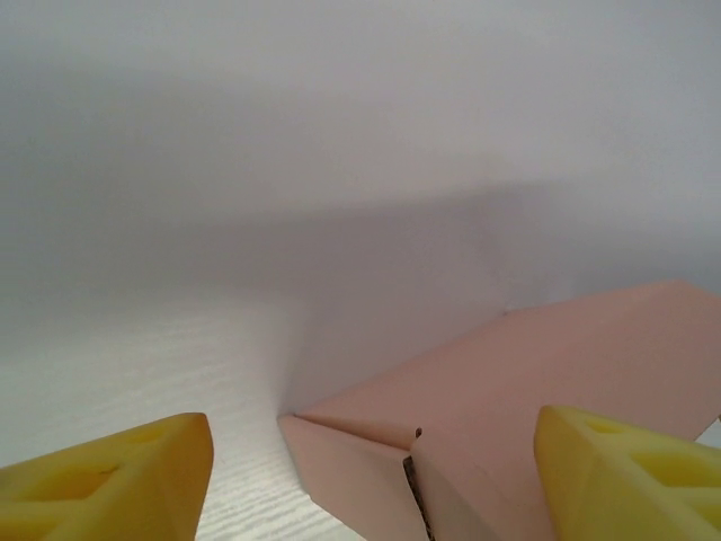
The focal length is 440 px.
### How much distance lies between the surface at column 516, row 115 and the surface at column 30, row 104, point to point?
26.1 centimeters

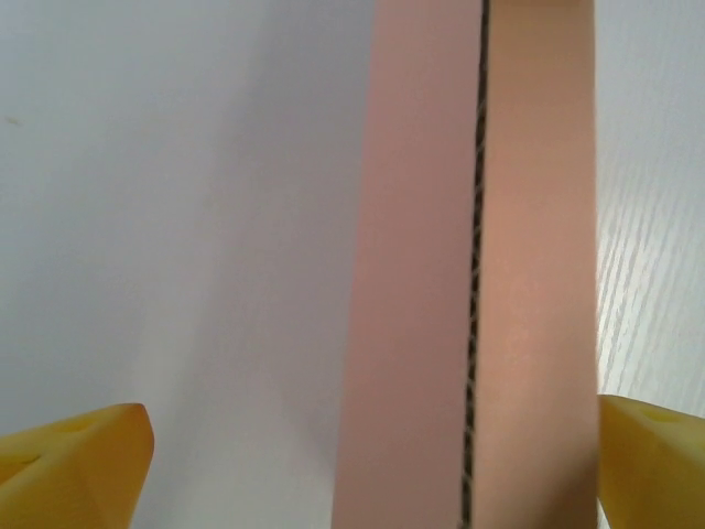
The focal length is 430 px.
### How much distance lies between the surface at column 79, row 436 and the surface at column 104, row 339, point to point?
12.3 centimeters

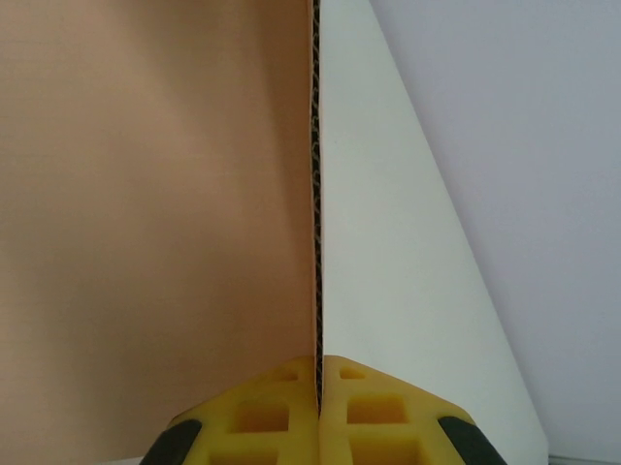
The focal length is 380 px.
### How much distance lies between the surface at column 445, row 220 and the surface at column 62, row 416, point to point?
43.2 centimeters

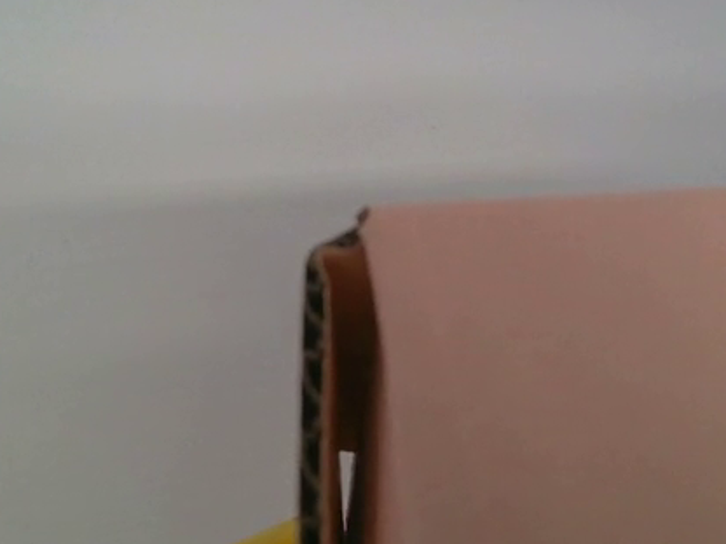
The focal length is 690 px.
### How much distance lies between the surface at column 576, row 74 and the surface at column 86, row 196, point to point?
25.6 centimeters

